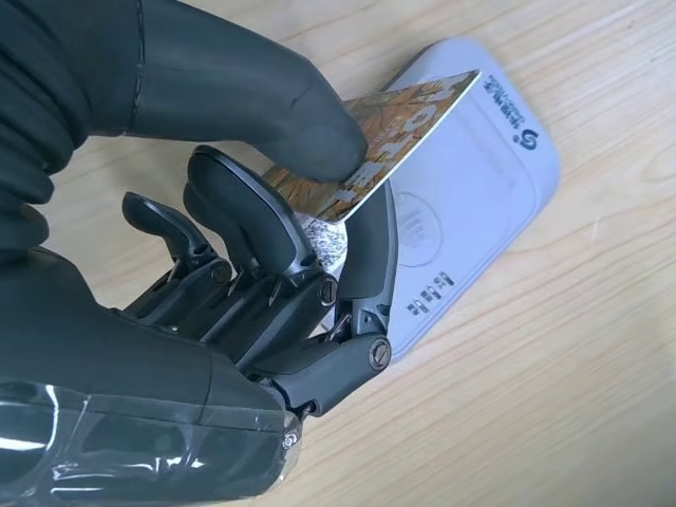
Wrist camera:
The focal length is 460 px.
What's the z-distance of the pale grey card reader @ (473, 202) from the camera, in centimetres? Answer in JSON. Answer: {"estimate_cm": 19.4}
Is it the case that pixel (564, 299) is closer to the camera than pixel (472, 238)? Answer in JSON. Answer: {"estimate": false}
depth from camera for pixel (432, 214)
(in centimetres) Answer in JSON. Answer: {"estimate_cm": 19.1}
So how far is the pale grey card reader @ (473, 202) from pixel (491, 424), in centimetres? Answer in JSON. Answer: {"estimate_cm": 13.6}
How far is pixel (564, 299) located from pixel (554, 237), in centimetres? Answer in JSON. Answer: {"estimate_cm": 3.7}
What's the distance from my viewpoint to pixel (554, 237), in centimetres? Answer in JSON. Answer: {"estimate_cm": 24.2}
